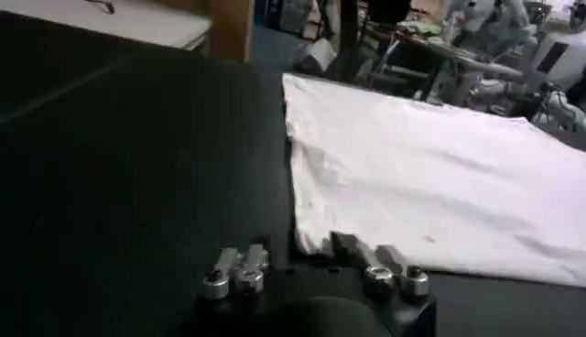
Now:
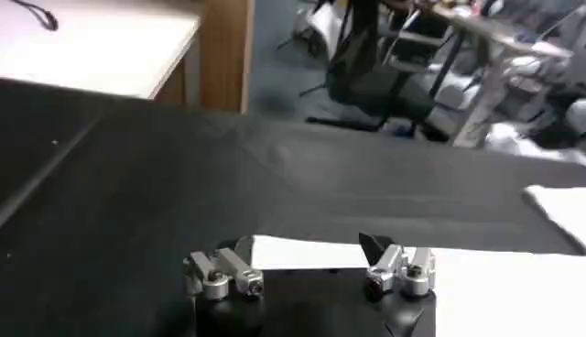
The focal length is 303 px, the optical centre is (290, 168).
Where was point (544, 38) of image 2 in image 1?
[499, 60]
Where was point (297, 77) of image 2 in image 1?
hidden
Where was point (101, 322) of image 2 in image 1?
[155, 107]
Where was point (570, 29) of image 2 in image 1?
[525, 57]
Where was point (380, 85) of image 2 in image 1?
hidden
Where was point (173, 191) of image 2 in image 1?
[192, 79]
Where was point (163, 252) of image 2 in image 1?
[186, 95]
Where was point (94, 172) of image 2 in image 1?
[145, 67]
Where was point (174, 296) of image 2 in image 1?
[192, 106]
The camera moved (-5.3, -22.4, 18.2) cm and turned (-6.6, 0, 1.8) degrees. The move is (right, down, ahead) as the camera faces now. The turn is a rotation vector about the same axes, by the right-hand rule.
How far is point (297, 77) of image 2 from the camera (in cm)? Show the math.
Same point in image 1: hidden, so can't triangulate
Depth ≈ 283.4 cm
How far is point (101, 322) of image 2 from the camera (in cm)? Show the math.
Same point in image 1: (155, 107)
Lens distortion: small
With the camera's turn undone = (155, 107) rotated by (6.6, 0, -1.8) degrees = (149, 74)
Shift in y = 74 - 322 = -248 px
Pixels from centre = 74 - 168 = -94 px
Depth = (focal length × move down - pixels from centre × move ahead) / shift = (303 × (-22.4) - (-94) × 18.2) / (-248) = (-6787.2 - (-1710.8)) / (-248) = -5076.4 / (-248) = 20.5 cm
